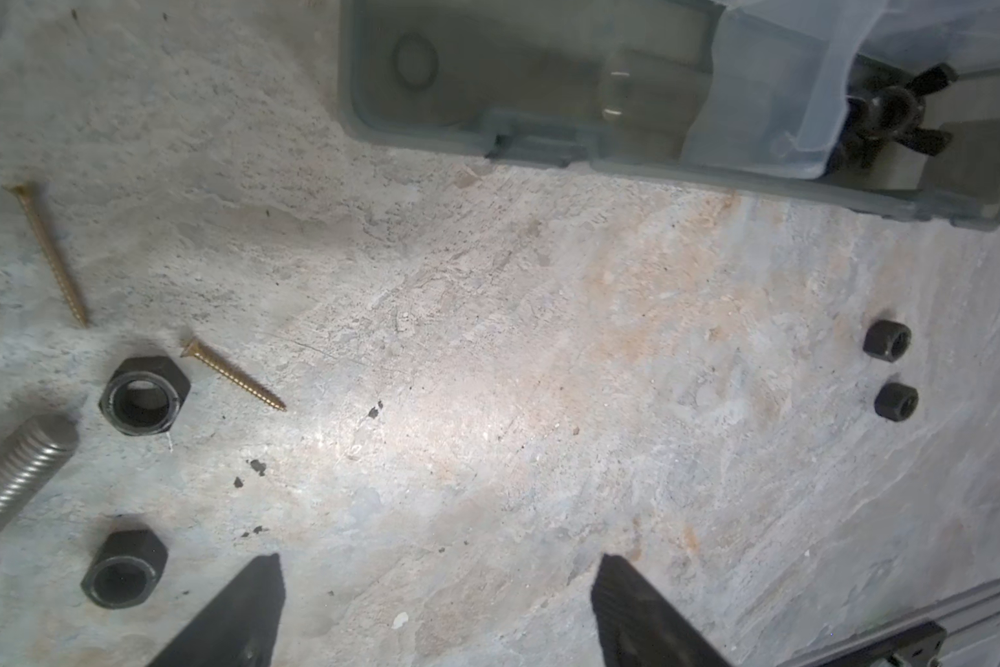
Operator: If you stood in front of the camera looking at it, would the brass screw located at x=21, y=190 be on your left?
Robot: no
Operator: Would tapping the black hex nut located at x=129, y=565 from the right move it closer to the middle of the image?
Robot: no
Operator: To push the brass screw located at x=21, y=190 off the nearer of the photo's left and right edges, which side of it do I poke, right or left?
Robot: right
Operator: Pushing the black hex nut located at x=129, y=565 from its left side in the image, would it travel toward the edge or the middle of the photo?
Robot: the middle
